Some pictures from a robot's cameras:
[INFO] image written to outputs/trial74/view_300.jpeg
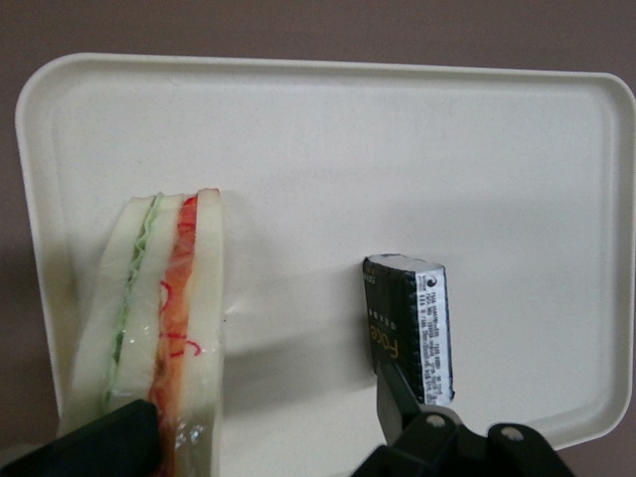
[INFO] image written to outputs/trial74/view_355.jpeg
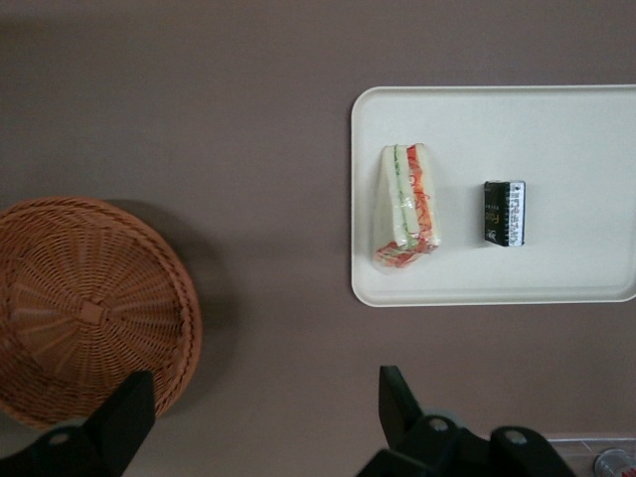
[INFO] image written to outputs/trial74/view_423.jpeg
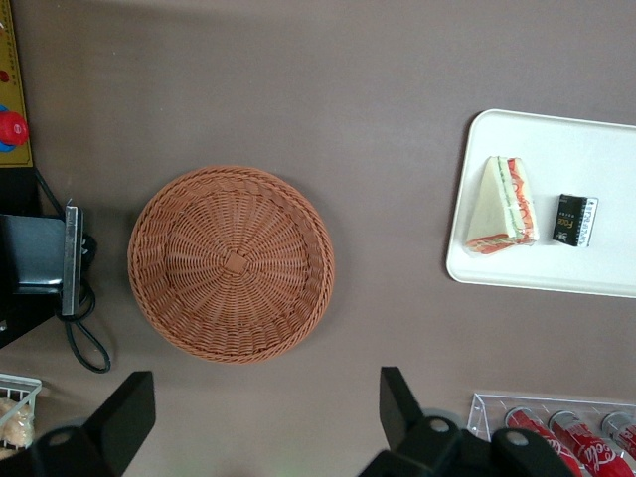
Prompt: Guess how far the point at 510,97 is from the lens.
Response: 56 cm.

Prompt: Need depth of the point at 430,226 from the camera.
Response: 60 cm.

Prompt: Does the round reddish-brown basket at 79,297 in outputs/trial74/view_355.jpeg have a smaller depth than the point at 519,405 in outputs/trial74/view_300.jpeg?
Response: No.

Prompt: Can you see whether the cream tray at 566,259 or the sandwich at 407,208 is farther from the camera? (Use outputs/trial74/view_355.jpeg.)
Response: The cream tray.

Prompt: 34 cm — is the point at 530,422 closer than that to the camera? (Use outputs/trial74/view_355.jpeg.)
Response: No.

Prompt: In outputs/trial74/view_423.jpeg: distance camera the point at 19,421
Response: 60 cm.

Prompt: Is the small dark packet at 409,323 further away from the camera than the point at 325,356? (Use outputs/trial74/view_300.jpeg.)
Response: No.

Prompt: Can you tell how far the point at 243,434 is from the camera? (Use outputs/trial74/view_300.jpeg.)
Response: 22 cm.

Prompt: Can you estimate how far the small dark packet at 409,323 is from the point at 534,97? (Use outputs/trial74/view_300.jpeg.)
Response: 19 cm.

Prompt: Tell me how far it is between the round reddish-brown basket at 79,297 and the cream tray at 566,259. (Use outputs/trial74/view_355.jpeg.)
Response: 62 cm.

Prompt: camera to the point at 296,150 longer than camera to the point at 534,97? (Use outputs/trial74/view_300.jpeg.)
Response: No.

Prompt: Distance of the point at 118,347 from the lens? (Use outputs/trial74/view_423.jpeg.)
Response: 63 cm.

